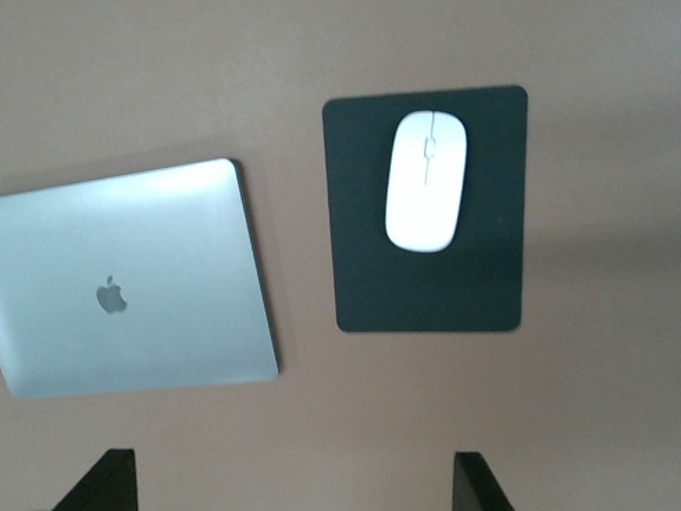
Euclidean distance the point at (x=238, y=71) to the apple logo at (x=111, y=297): 24.6 cm
depth reading for the point at (x=238, y=71): 45.4 cm
depth at the apple logo at (x=111, y=297): 51.5 cm
measured depth of the point at (x=306, y=432): 53.7 cm
